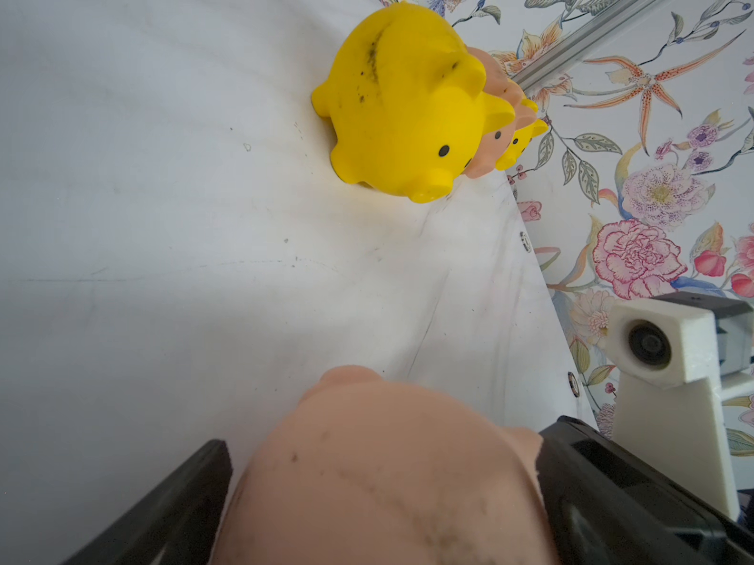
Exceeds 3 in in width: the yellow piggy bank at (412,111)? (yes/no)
yes
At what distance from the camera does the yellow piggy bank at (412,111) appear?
about 17.9 cm
